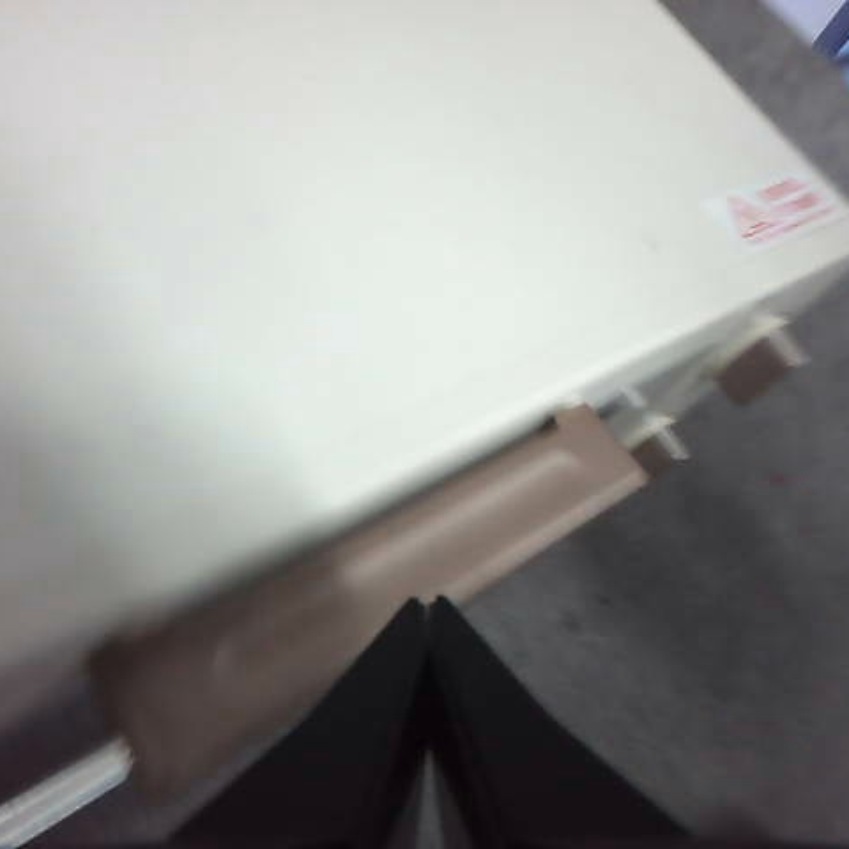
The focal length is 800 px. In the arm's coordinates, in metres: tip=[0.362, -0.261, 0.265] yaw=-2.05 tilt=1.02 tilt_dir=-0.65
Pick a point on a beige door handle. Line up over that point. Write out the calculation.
Beige door handle: pixel (381, 575)
Going straight down, the gripper lands at: (398, 672)
Error right in the picture ≈ 0.000 m
Error up in the picture ≈ 0.027 m
Picture right, in the arm's axes = (cos(yaw), sin(yaw)) = (cos(-2.05), sin(-2.05)) = (-0.461, -0.887)
Picture up, in the arm's axes = (-sin(yaw), cos(yaw)) = (0.887, -0.461)
Move = error right × picture right + error up × picture up = 0.000 × (-0.461, -0.887) + 0.027 × (0.887, -0.461) = (0.024, -0.012) m
Goal = tip + move = (0.362, -0.261) + (0.024, -0.012) = (0.386, -0.273) m
Length of the move = √(0.024² + (-0.012)²) = 0.027 m
Lined up already (within 0.02 m)? 0.027 ≥ 0.02, so no
